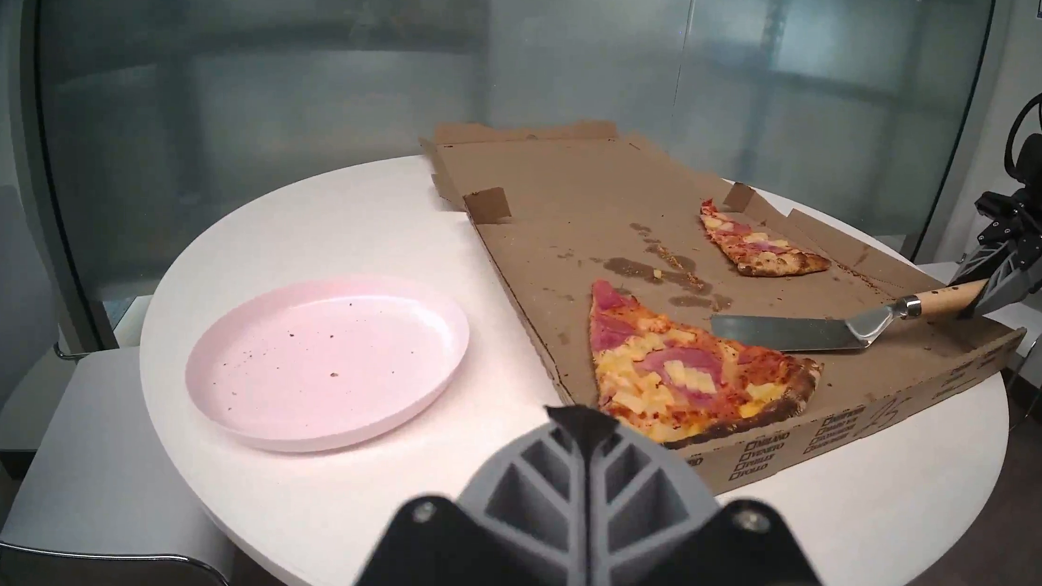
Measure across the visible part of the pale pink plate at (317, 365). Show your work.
Physical size ~ 18.0 cm
Edges: (186, 384), (467, 344)
Size in the image = sqrt((467 - 186)**2 + (384 - 344)**2) = 284 px
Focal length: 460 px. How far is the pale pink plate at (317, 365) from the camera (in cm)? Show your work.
Distance = focal length * physical size / size in the image = 460 * 18.0 / 284 = 29.2 cm
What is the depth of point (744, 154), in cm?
122.6
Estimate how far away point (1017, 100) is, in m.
1.320
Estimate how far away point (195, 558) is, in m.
0.419
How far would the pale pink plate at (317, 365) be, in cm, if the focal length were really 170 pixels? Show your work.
Distance = focal length * physical size / size in the image = 170 * 18.0 / 284 = 10.8 cm
